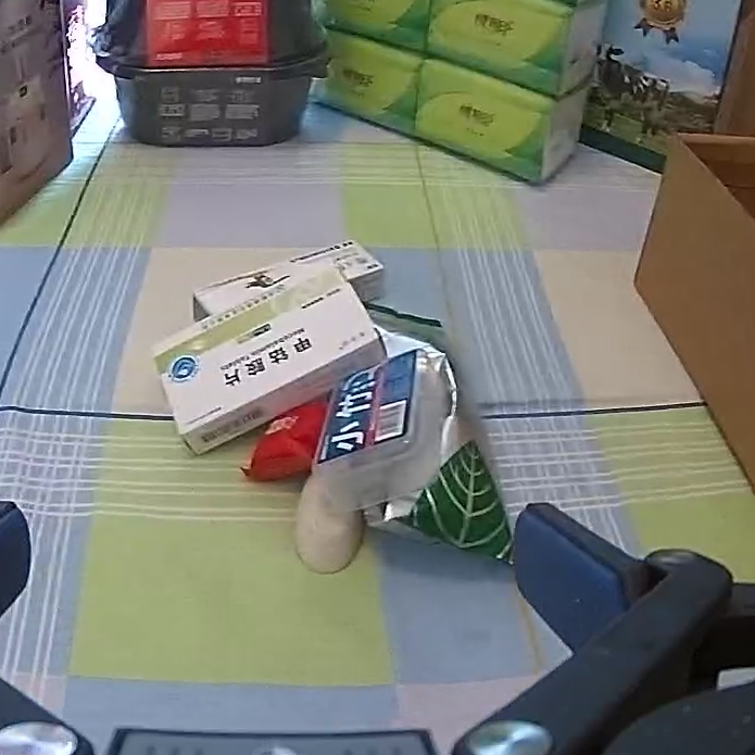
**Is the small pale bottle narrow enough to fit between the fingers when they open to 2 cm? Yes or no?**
No

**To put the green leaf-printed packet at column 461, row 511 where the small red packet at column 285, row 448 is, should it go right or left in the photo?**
Left

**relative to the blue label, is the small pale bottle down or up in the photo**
Down

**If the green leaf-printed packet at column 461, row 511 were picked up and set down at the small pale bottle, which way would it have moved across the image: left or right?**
Left

